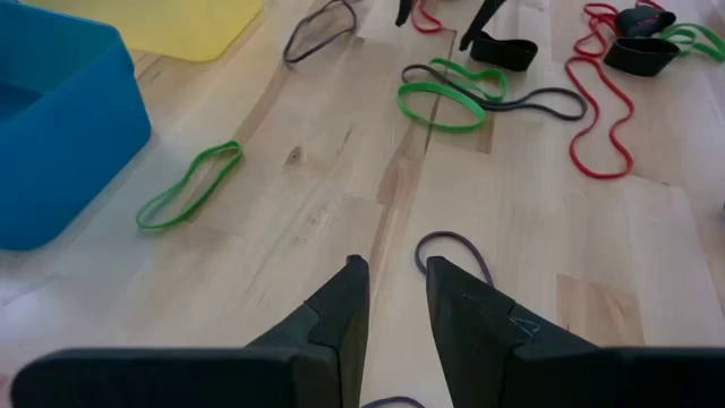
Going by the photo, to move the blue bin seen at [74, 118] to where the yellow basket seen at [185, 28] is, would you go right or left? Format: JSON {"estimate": "right"}
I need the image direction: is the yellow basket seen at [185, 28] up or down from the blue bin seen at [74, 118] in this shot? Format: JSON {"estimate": "up"}
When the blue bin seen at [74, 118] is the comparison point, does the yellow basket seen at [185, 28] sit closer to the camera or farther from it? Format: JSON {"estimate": "farther"}
